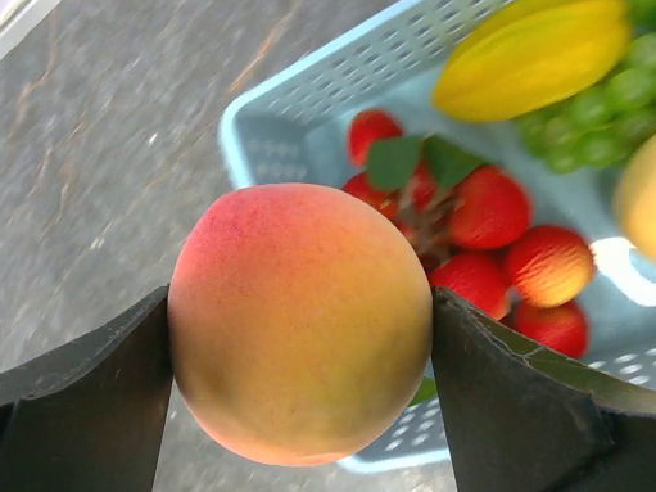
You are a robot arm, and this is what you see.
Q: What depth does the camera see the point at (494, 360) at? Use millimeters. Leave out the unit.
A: 96
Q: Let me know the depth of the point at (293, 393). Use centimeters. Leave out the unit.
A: 11.1
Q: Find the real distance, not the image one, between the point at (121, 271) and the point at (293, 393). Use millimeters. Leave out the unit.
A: 353
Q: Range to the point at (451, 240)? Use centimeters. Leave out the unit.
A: 24.9
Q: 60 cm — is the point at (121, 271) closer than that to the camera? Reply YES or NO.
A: YES
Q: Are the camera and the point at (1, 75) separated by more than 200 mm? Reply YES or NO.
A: YES
